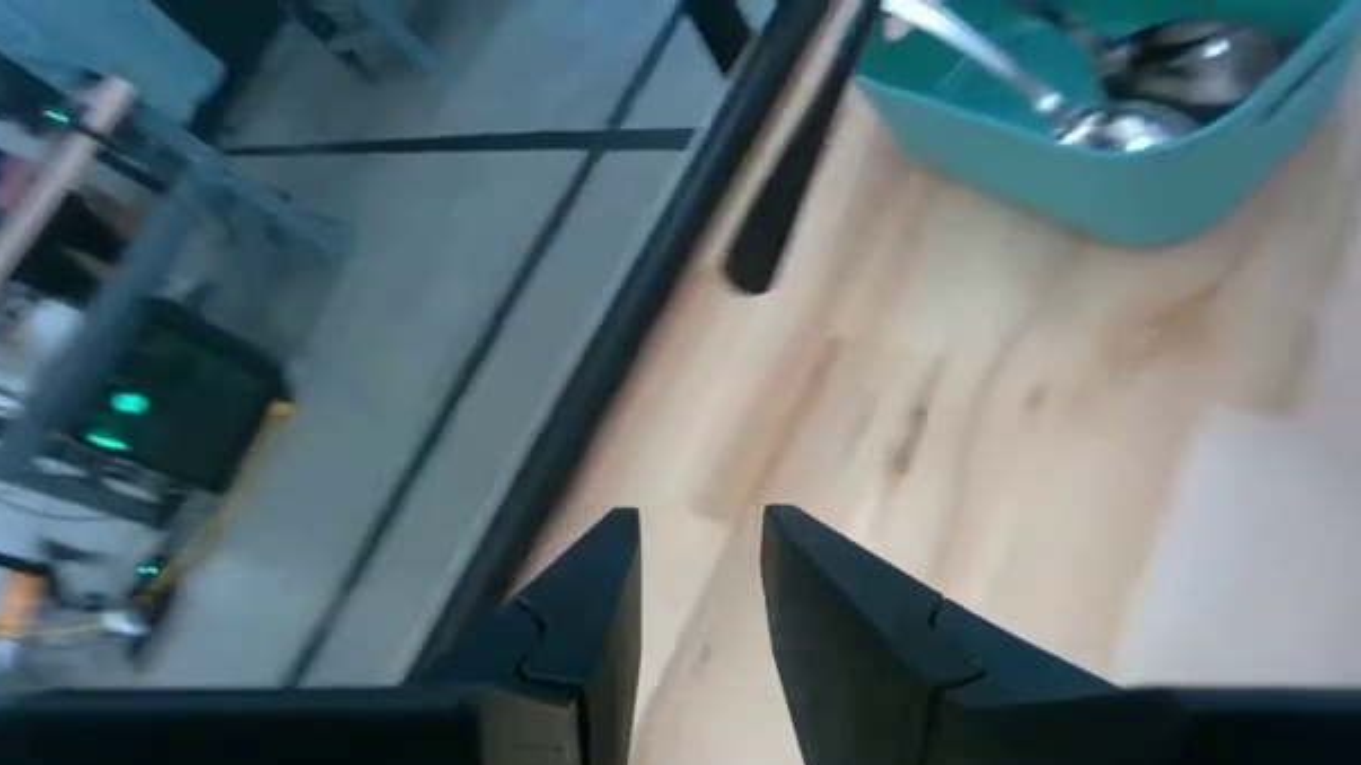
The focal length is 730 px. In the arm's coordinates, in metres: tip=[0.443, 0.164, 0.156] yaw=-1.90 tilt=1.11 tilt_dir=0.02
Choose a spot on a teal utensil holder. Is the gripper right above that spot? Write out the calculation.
Teal utensil holder: pixel (1138, 199)
Where the gripper would land: (988, 744)
Error right in the picture ~ 0.094 m
Error up in the picture ~ 0.136 m
Picture right, in the arm's axes = (cos(yaw), sin(yaw)) = (cos(-1.90), sin(-1.90)) = (-0.323, -0.946)
Picture up, in the arm's axes = (-sin(yaw), cos(yaw)) = (0.946, -0.323)
Move = error right * picture right + error up * picture up = 0.094 * (-0.323, -0.946) + 0.136 * (0.946, -0.323) = (0.098, -0.133) m
Goal = tip + move = (0.443, 0.164) + (0.098, -0.133) = (0.541, 0.031) m
Length of the move = sqrt(0.098**2 + (-0.133)**2) = 0.165 m
Lined up (within 0.02 m)? 0.165 >= 0.02, so no
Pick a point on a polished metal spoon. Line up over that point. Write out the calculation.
Polished metal spoon: pixel (1118, 125)
Where the gripper would land: (988, 744)
Error right in the picture ~ 0.102 m
Error up in the picture ~ 0.175 m
Picture right, in the arm's axes = (cos(yaw), sin(yaw)) = (cos(-1.90), sin(-1.90)) = (-0.323, -0.946)
Picture up, in the arm's axes = (-sin(yaw), cos(yaw)) = (0.946, -0.323)
Move = error right * picture right + error up * picture up = 0.102 * (-0.323, -0.946) + 0.175 * (0.946, -0.323) = (0.133, -0.153) m
Goal = tip + move = (0.443, 0.164) + (0.133, -0.153) = (0.576, 0.011) m
Length of the move = sqrt(0.133**2 + (-0.153)**2) = 0.203 m
Lined up before the move (within 0.02 m)? 0.203 >= 0.02, so no
